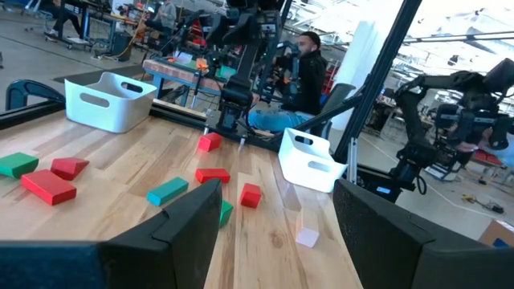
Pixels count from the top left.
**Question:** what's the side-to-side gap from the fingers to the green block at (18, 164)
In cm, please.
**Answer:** left by 32.6

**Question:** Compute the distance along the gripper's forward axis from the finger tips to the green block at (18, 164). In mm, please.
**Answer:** 212

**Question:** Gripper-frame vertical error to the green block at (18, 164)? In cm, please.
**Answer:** down by 8.1

